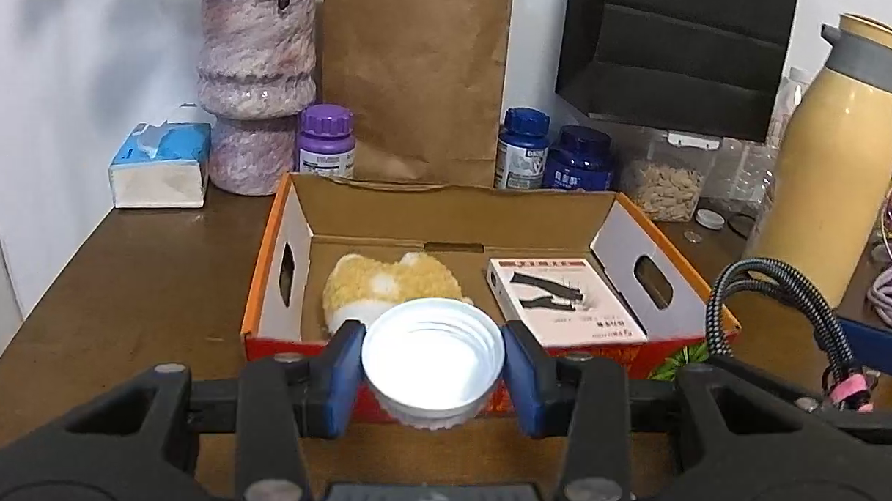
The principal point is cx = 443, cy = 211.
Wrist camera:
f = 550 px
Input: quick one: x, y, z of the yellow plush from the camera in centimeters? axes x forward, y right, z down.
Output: (36.8, -2.9, 5.9)
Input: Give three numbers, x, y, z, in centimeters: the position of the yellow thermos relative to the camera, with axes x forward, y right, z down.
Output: (43.6, 39.7, -3.4)
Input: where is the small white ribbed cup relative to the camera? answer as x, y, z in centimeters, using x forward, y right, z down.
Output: (13.0, 0.0, 4.1)
